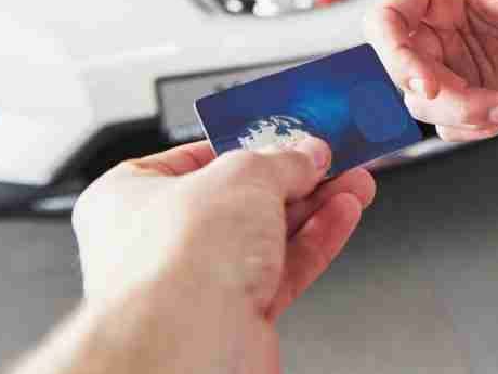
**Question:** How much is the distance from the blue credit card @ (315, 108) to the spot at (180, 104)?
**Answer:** About 33.7 cm.

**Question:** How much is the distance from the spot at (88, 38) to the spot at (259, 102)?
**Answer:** About 32.9 cm.

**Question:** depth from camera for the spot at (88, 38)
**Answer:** About 97.9 cm.

